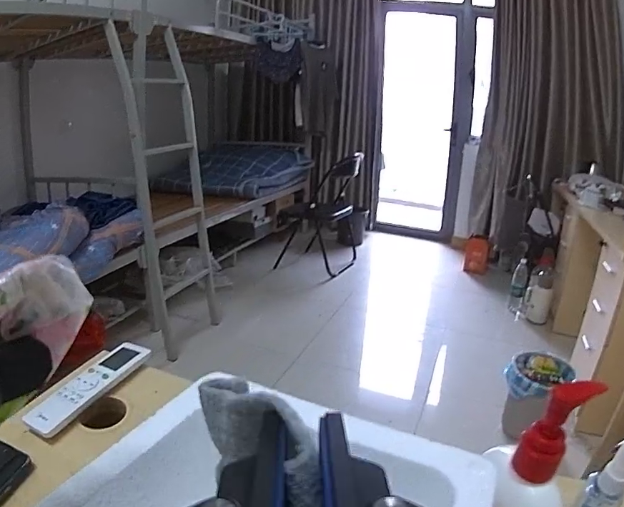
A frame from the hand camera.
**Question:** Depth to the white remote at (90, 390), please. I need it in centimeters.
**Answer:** 43.2 cm

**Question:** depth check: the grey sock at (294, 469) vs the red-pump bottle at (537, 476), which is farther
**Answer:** the red-pump bottle

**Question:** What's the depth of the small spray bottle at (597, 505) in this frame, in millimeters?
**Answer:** 232 mm

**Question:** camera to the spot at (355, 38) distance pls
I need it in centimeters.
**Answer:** 326.5 cm

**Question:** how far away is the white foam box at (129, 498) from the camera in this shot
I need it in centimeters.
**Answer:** 16.9 cm

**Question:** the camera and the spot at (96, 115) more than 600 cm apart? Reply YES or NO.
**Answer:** NO

